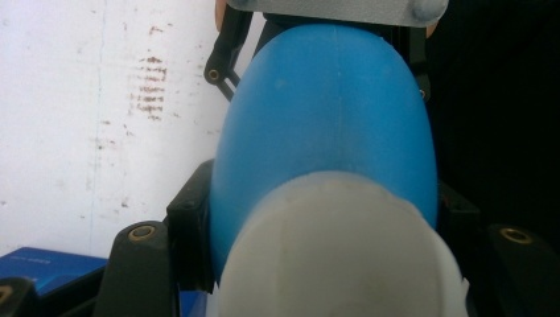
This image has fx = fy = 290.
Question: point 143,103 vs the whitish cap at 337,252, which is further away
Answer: Point 143,103.

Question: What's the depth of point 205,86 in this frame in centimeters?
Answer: 33.5 centimeters.

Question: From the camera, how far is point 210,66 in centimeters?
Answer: 14.1 centimeters.

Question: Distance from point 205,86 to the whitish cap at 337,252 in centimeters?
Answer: 31.3 centimeters.

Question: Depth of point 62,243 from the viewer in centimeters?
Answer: 36.8 centimeters.

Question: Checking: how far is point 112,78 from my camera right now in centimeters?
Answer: 33.6 centimeters.

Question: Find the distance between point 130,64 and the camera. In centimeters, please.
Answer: 33.3 centimeters.

